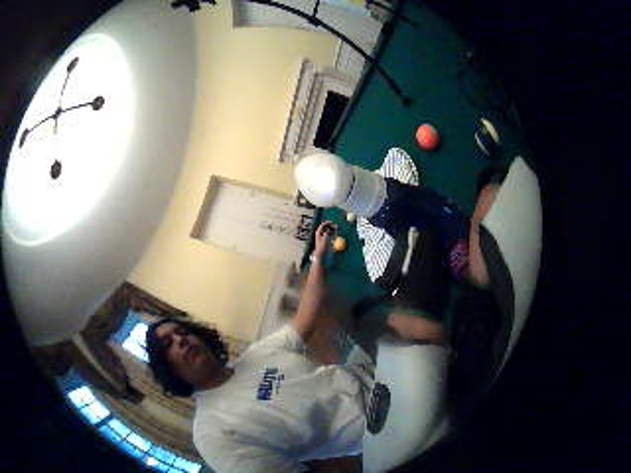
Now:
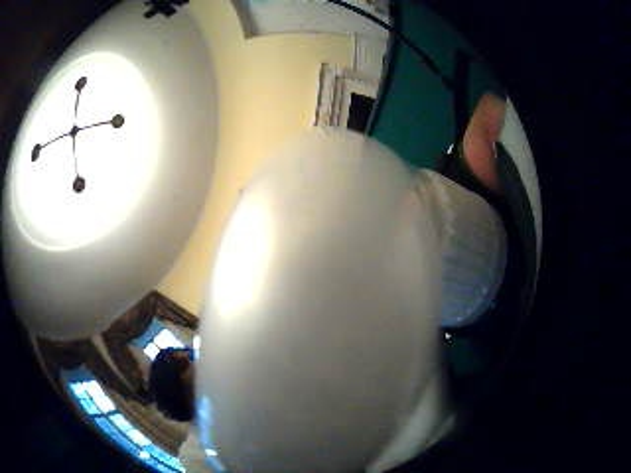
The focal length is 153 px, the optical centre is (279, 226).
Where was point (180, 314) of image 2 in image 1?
[155, 304]
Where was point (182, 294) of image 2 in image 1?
[153, 284]
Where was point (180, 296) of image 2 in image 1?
[152, 286]
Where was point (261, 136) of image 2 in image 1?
[235, 124]
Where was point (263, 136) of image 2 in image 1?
[237, 124]
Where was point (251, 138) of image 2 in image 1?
[225, 125]
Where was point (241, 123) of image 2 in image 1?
[216, 108]
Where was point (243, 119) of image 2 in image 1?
[219, 104]
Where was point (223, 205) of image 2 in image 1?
[193, 192]
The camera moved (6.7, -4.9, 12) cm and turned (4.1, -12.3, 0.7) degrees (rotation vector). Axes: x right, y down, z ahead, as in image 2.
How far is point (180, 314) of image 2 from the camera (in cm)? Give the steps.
In image 1: (155, 304)
Lens distortion: too large to triangulate
Depth by eye ≈ 208.8 cm
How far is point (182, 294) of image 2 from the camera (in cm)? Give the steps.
In image 1: (153, 284)
Lens distortion: too large to triangulate
Depth by eye ≈ 253.2 cm
